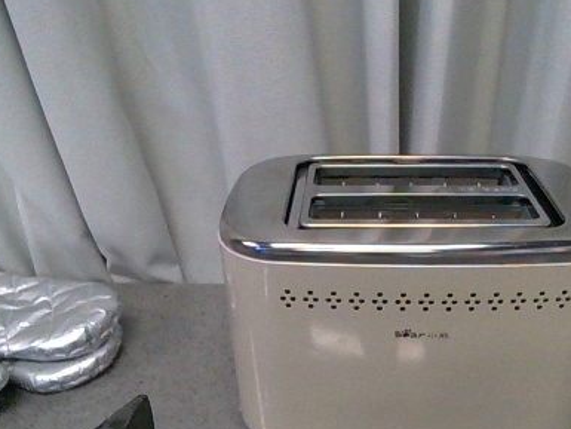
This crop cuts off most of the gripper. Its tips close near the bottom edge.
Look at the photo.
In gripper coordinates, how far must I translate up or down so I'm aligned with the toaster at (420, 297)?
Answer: down by 10.9 cm
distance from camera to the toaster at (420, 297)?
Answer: ~33.8 cm
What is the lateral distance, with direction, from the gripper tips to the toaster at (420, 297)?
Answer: right by 3.8 cm
